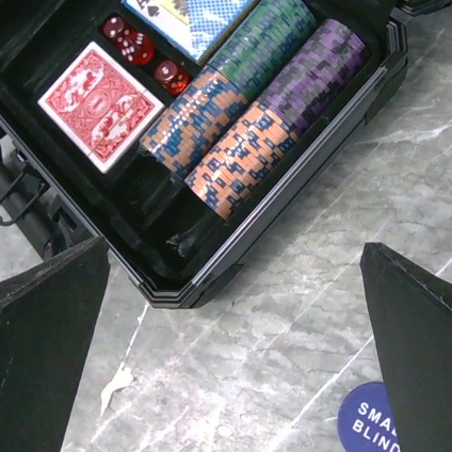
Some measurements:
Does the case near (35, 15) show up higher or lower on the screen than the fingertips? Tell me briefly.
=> In the image, the case near (35, 15) appears higher than the fingertips.
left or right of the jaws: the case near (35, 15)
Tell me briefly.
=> I'd say left.
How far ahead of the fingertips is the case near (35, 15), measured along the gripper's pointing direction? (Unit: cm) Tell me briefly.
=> I'd say 29 cm.
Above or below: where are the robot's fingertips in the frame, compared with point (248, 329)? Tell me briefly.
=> The robot's fingertips appear above point (248, 329) in the frame.
